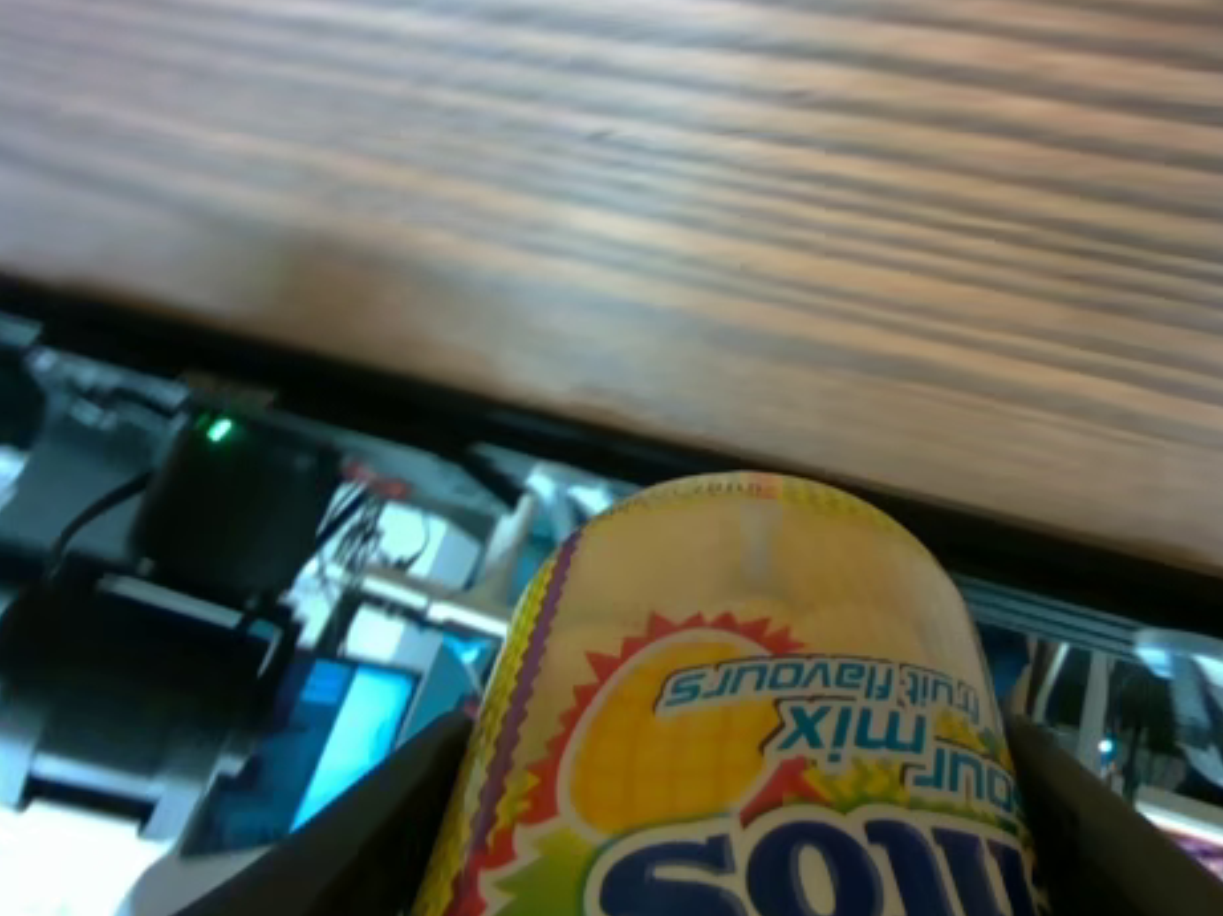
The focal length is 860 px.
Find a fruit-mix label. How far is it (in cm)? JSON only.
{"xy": [725, 771], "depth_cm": 6.6}
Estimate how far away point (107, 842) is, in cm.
29.0
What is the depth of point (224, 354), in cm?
32.8
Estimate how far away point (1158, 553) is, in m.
0.245
